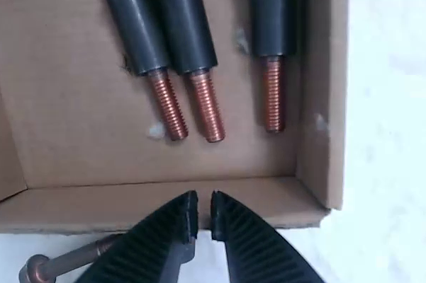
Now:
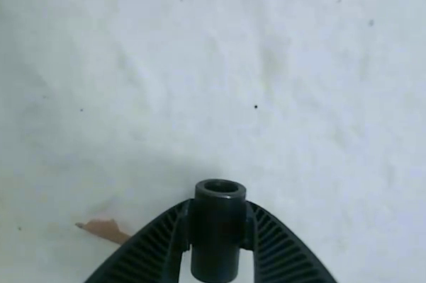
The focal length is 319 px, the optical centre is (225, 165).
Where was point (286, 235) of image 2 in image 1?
on the gripper
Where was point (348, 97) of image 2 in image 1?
out of view
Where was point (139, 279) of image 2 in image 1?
on the gripper
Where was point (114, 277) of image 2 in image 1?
on the gripper
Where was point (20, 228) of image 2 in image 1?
out of view
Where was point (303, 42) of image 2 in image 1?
out of view
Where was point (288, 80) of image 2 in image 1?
out of view
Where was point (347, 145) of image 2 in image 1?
out of view
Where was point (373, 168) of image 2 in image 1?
out of view
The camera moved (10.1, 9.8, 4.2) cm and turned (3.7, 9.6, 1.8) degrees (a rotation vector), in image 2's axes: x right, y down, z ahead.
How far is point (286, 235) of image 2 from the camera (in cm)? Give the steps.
In image 1: it moves with the camera, so can't triangulate
Estimated depth ~ 10.6 cm
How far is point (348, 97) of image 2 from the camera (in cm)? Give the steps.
In image 1: out of view, so can't triangulate
Estimated depth ~ 13.6 cm
